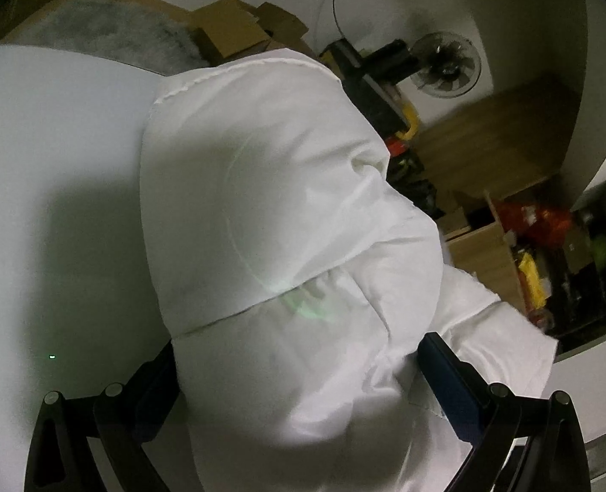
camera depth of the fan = 1046 millimeters
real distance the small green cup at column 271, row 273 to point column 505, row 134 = not in this picture
